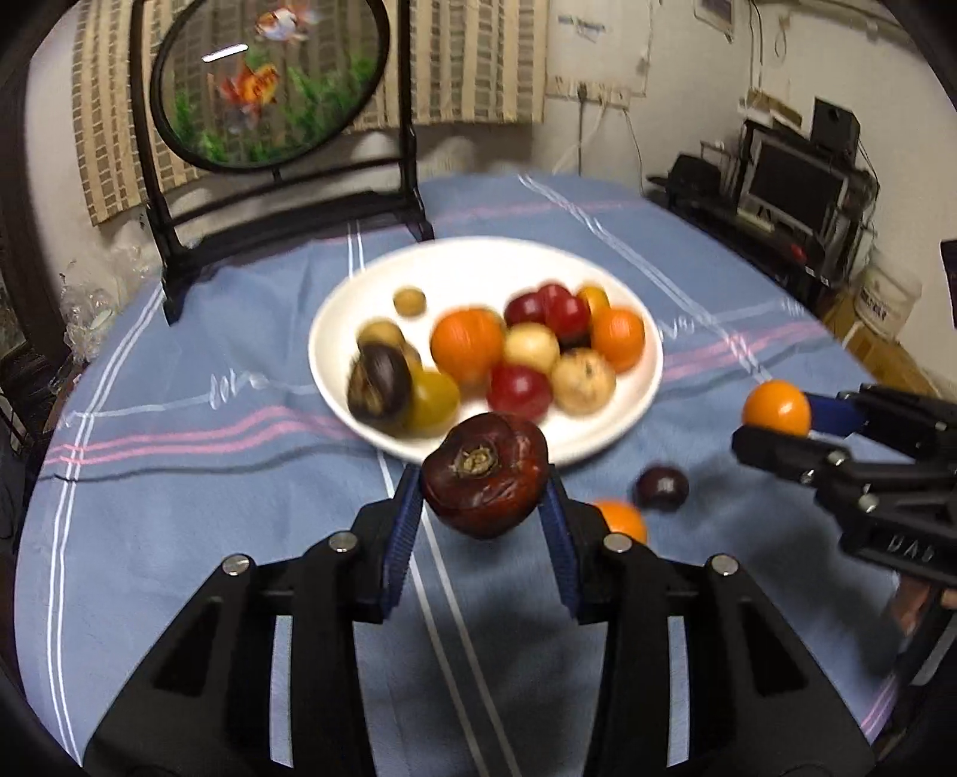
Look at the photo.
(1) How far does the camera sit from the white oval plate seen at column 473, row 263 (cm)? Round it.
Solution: The white oval plate seen at column 473, row 263 sits about 35cm away.
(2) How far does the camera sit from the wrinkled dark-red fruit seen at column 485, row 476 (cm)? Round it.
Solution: The wrinkled dark-red fruit seen at column 485, row 476 sits about 11cm away.
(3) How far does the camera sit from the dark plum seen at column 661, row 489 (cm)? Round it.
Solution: The dark plum seen at column 661, row 489 sits about 17cm away.
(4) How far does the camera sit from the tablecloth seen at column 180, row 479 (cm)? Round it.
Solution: The tablecloth seen at column 180, row 479 sits about 18cm away.
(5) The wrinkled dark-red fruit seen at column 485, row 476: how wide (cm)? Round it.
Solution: Around 4cm, I'd say.
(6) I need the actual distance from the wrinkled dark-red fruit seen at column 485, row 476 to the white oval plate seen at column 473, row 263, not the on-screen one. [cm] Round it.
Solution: Estimated: 28cm.
